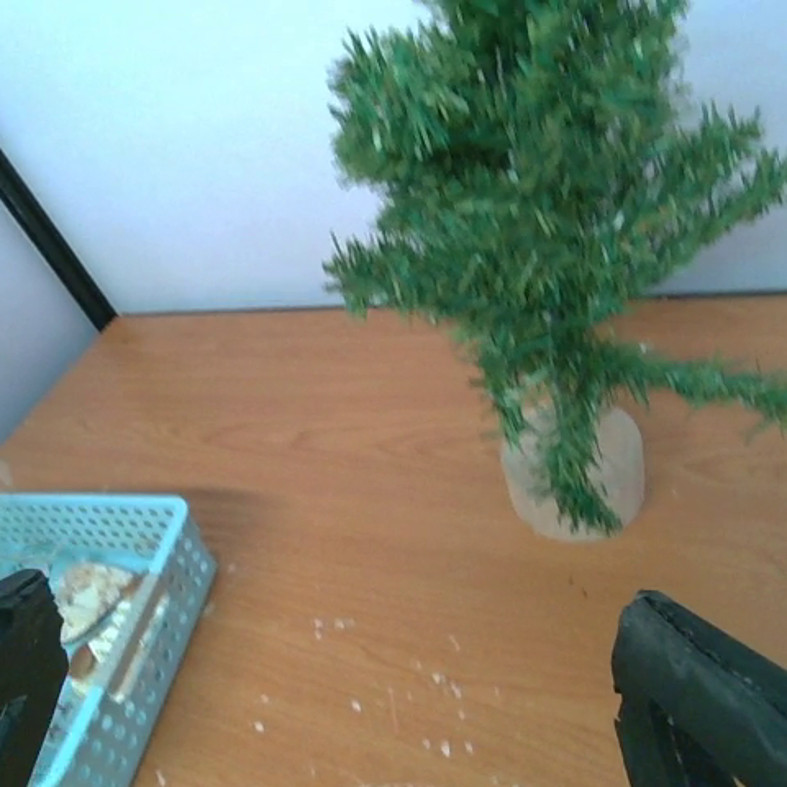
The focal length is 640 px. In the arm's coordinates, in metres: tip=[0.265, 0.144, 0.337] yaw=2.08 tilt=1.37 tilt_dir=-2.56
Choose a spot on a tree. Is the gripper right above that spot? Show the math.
Tree: at (533, 156)
Where the gripper would land: below the picture
Offset right in the picture ≈ 0.068 m
Offset up in the picture ≈ 0.193 m
Picture right, in the arm's axes = (cos(yaw), sin(yaw)) = (cos(2.08), sin(2.08)) = (-0.487, 0.873)
Picture up, in the arm's axes = (-sin(yaw), cos(yaw)) = (-0.873, -0.487)
Move = offset right · picture right + offset up · picture up = 0.068 · (-0.487, 0.873) + 0.193 · (-0.873, -0.487) = (-0.202, -0.035) m
Goal = tip + move = (0.265, 0.144) + (-0.202, -0.035) = (0.063, 0.109) m
Length of the move = √((-0.202)² + (-0.035)²) = 0.205 m
Lined up (within 0.02 m)? 0.205 ≥ 0.02, so no
